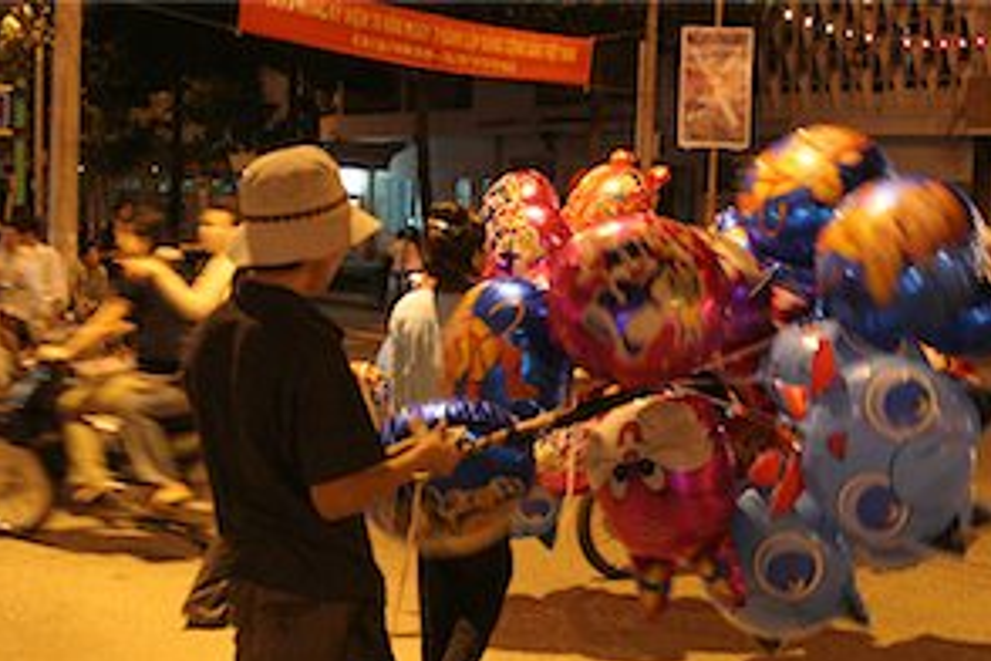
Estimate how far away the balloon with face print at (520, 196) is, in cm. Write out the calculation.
Edge pixels: (480, 203), (559, 196)
Actual span ≈ 30.7 cm
Apparent span = √((559 − 480)² + (203 − 196)²) = 79 px
Focal length ≈ 1880 px
Depth = focal length × actual span ÷ apparent span = 1880 × 30.7 ÷ 79 = 730.6 cm
